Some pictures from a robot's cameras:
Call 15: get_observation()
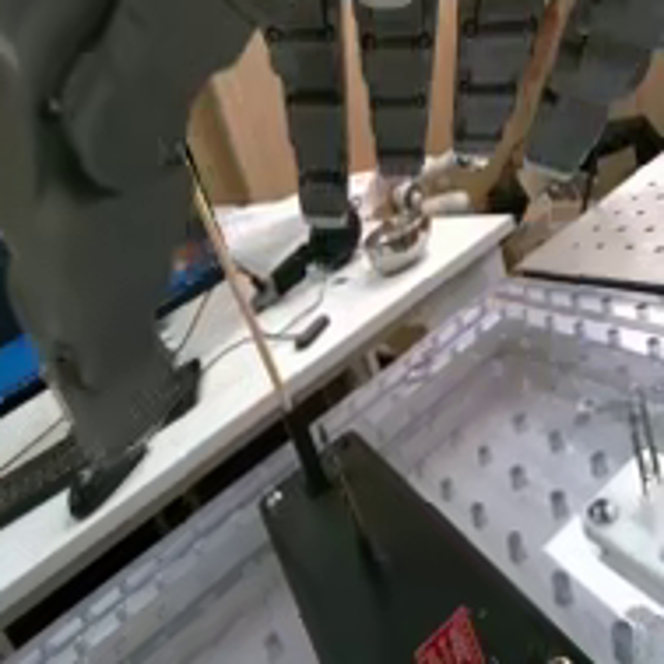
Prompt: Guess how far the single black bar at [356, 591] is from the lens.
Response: around 19.9 cm

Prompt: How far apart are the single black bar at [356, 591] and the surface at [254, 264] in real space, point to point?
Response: around 87.3 cm

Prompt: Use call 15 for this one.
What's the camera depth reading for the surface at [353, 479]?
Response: around 26.3 cm

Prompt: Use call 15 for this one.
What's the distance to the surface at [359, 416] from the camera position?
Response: around 33.0 cm

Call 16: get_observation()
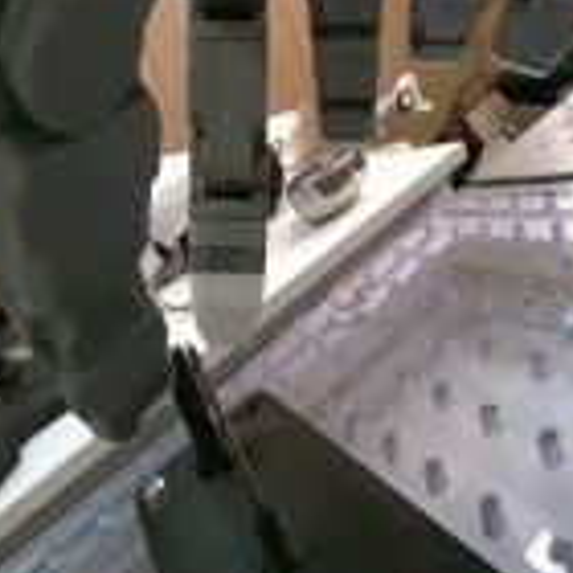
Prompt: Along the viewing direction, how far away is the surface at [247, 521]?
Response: around 18.8 cm

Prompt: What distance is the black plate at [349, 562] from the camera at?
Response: around 15.1 cm

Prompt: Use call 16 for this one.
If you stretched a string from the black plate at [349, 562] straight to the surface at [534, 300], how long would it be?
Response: around 11.9 cm

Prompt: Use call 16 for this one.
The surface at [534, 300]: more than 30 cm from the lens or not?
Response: no

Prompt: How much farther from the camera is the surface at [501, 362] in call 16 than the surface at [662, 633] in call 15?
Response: 6.2 cm

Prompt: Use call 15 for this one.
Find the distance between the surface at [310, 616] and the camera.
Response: around 20.2 cm

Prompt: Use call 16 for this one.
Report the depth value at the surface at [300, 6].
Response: around 266.4 cm

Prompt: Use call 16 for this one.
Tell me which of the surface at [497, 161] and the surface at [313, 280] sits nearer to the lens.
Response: the surface at [497, 161]

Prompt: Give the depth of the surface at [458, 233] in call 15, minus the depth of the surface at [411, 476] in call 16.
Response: 59.6 cm

